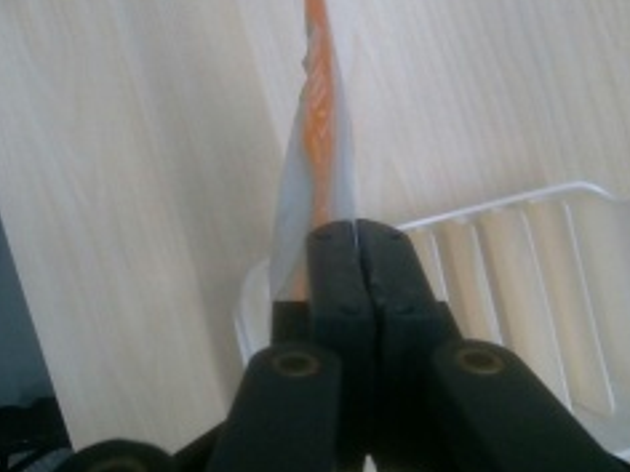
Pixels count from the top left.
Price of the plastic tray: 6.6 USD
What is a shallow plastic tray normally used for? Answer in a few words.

Holding or carrying small items.

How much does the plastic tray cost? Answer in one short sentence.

The plastic tray costs 6.6 USD.

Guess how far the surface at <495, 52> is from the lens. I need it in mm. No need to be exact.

384 mm

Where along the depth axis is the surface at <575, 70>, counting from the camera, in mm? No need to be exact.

388 mm

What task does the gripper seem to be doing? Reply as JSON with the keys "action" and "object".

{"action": "holding", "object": "thin orange and whitish item"}

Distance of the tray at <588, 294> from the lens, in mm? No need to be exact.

342 mm

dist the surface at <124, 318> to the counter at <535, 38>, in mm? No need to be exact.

327 mm

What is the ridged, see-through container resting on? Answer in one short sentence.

It is resting on a light wood-grain surface.

